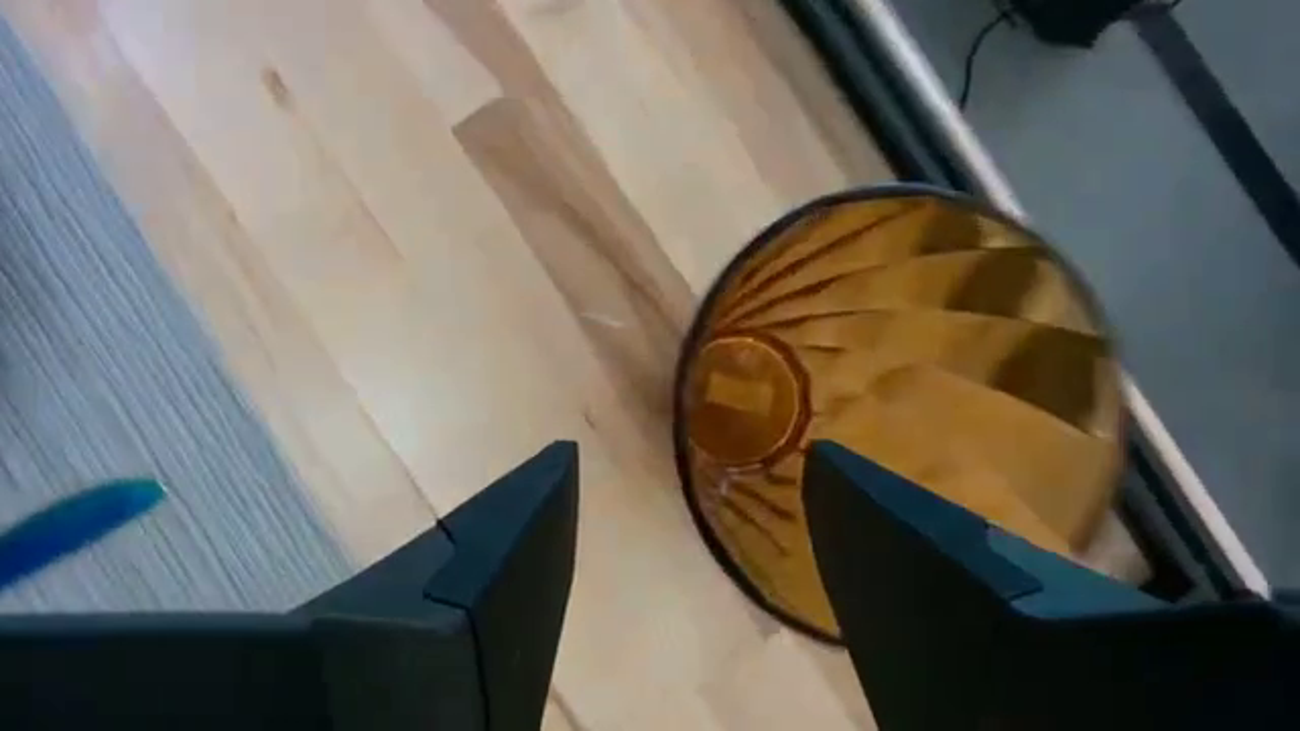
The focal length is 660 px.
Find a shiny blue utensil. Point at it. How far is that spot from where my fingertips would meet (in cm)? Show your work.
Where the fingertips would meet: pixel (712, 480), depth ≈ 10.9 cm
Shiny blue utensil: pixel (51, 535), depth ≈ 25.4 cm
Ahead = object depth - fingertip depth = 25.4 - 10.9 = 14.5 cm
Right of the fingertips ≈ -24.2 cm
Down from the fingertips ≈ 4.6 cm
Straight-line distance = √(ahead² + right² + down²) = √(14.5² + (-24.2)² + 4.6²) = 28.6 cm
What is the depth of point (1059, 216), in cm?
111.6
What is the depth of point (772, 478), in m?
0.28
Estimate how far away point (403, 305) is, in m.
0.27
